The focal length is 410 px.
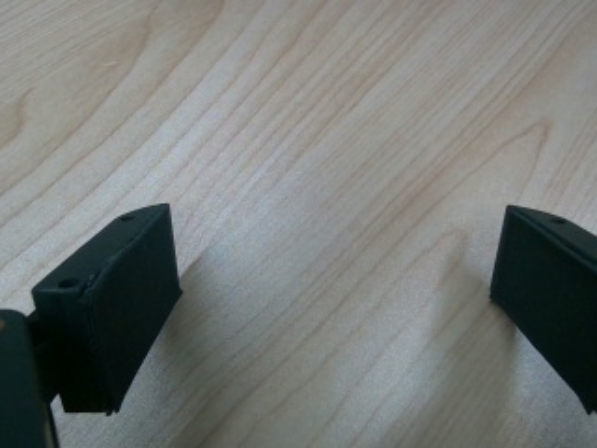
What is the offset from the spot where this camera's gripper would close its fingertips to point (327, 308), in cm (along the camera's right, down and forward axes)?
(-0.3, 1.3, -1.3)

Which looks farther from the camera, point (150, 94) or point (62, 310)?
point (150, 94)

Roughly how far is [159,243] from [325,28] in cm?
10.1

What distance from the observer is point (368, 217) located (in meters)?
0.11

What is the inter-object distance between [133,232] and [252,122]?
0.06 metres

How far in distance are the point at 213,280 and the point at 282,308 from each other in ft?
0.06

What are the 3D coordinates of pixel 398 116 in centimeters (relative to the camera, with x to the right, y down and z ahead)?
(3.1, -3.3, 12.6)

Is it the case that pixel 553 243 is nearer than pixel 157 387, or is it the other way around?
pixel 553 243

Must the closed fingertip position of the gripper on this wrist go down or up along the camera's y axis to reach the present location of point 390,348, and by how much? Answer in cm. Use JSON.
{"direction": "down", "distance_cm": 2.2}

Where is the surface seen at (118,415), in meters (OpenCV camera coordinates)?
(-0.041, 0.043, 0.091)

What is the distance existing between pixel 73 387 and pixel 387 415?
6.3 centimetres

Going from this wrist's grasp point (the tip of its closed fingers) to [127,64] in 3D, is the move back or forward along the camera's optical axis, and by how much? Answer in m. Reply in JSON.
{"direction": "forward", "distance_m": 0.024}

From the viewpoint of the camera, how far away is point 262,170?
118mm

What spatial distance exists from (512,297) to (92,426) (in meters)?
0.10

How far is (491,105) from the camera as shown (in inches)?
5.03

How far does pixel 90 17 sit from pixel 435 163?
133 millimetres

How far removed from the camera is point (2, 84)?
134 mm

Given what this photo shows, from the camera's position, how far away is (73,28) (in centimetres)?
14.5

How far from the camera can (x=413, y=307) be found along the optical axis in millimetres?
100

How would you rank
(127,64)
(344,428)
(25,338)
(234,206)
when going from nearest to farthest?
(25,338) < (344,428) < (234,206) < (127,64)

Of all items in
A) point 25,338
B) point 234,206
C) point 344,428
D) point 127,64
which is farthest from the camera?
point 127,64

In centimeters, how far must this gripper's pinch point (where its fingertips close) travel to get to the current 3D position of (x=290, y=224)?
1.5

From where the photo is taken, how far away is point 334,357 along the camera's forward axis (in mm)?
95

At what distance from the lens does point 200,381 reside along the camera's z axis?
0.306 ft

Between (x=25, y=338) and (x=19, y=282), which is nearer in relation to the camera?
(x=25, y=338)

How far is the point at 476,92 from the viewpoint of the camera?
130 mm

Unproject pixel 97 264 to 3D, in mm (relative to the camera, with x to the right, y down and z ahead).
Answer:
(-34, 7, 68)
